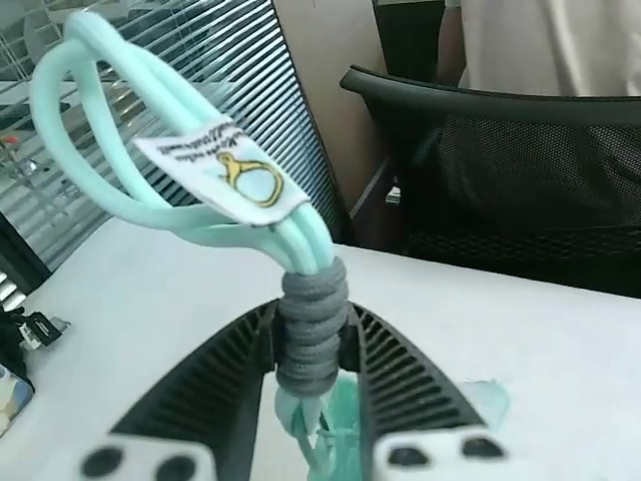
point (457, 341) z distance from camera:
0.455 meters
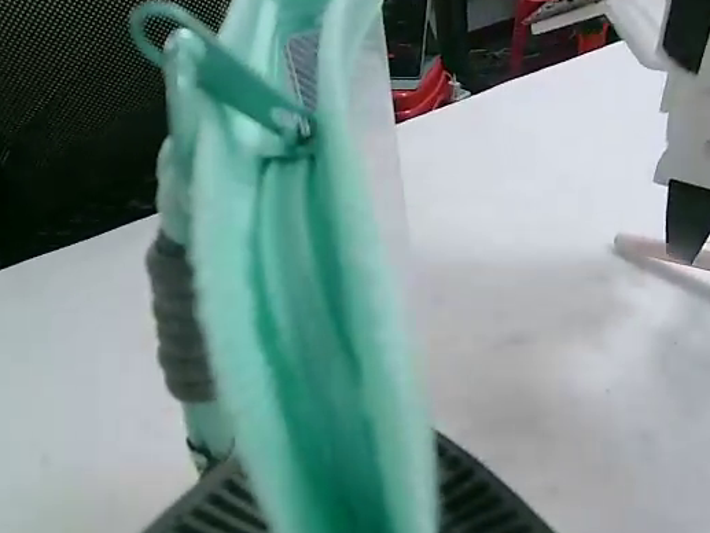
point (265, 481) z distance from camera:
0.096 meters
